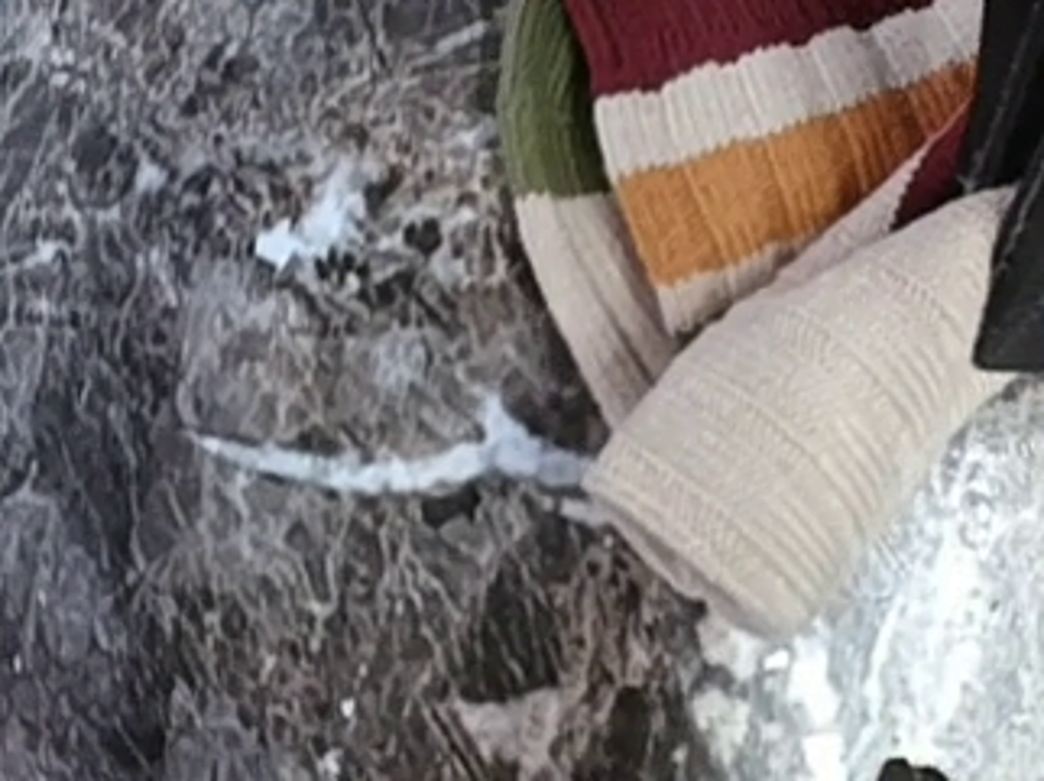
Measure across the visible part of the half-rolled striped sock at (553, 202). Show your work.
True size ~ 1.4 cm
Edge pixels: (518, 214), (608, 185)
Size in the image = sqrt((608 - 518)**2 + (214 - 185)**2) = 95 px
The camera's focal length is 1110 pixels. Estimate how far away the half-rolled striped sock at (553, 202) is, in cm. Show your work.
Distance from the camera = focal length * true size / size in the image = 1110 * 1.4 / 95 = 16.4 cm
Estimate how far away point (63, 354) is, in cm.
15.9
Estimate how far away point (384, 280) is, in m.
0.163
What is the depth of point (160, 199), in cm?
16.5
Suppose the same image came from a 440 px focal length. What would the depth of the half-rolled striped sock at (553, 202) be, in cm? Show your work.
Distance from the camera = focal length * true size / size in the image = 440 * 1.4 / 95 = 6.5 cm
